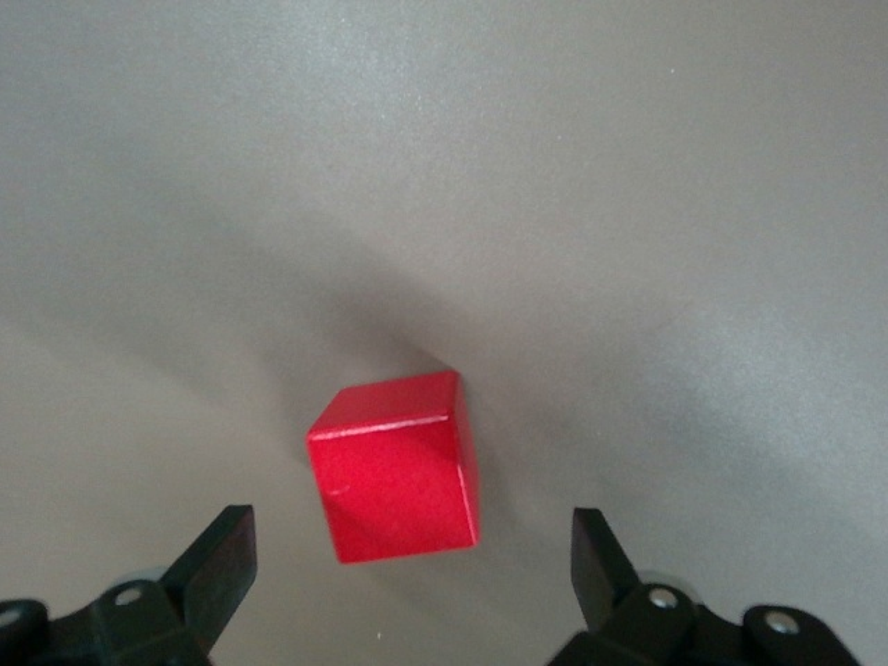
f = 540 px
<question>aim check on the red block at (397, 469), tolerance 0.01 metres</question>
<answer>No.</answer>
